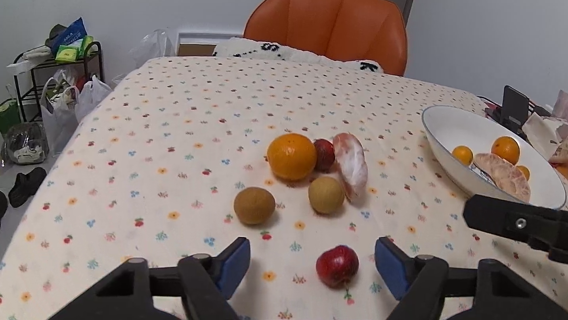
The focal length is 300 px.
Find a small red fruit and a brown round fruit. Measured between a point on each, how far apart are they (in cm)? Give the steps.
Small red fruit: at (337, 265), depth ≈ 16.2 cm
Brown round fruit: at (254, 204), depth ≈ 18.9 cm
Difference across the image ≈ 6.1 cm
Depth difference = 18.9 - 16.2 = 2.7 cm
Distance = √(difference across the image² + depth difference²) = √(6.1² + 2.7²) = 6.7 cm
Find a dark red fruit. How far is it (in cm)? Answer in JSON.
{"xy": [324, 148], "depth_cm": 25.4}
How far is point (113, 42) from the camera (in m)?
1.351
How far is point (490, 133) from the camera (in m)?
0.374
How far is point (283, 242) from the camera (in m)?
0.192
